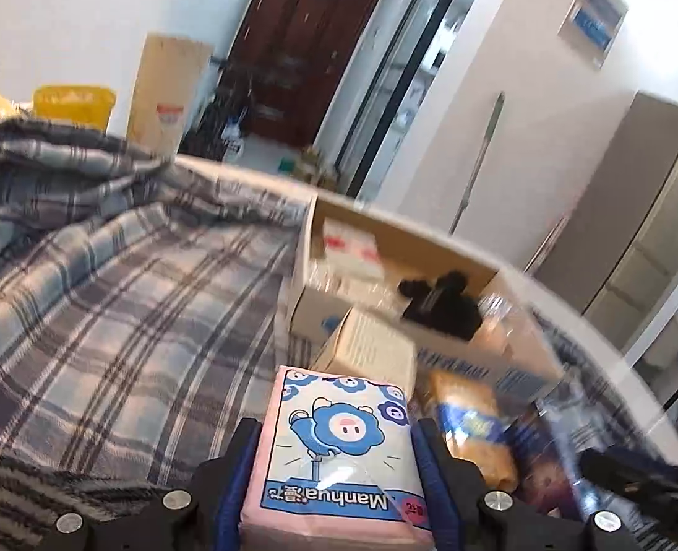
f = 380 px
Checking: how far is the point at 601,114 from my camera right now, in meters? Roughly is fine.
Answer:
That's 1.49 meters.
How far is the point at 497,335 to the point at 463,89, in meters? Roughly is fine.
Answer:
~1.44 meters
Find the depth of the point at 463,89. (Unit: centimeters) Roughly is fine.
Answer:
That's 140 centimeters.
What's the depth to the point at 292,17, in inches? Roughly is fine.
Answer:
128 inches.
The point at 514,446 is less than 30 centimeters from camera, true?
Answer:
Yes
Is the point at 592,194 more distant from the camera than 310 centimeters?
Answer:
No
